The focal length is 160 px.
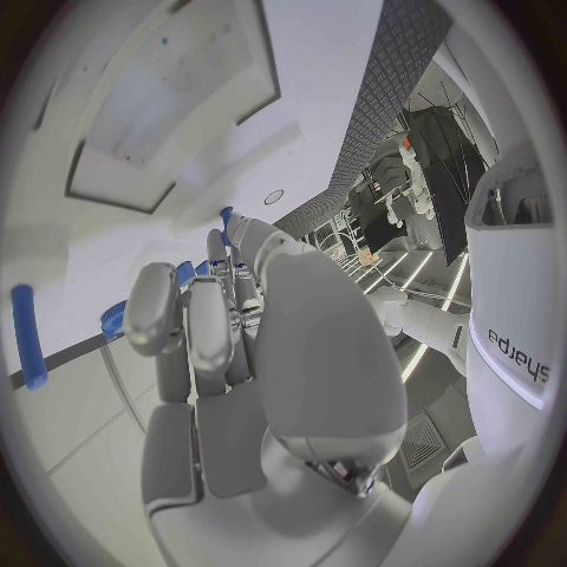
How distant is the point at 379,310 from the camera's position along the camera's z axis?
40.6cm

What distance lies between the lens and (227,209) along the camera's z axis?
120 millimetres

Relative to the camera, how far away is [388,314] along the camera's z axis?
0.40 meters

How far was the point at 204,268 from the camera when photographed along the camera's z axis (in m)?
0.20

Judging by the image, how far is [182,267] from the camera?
6.23 inches

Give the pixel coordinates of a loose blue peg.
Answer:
[27, 337]
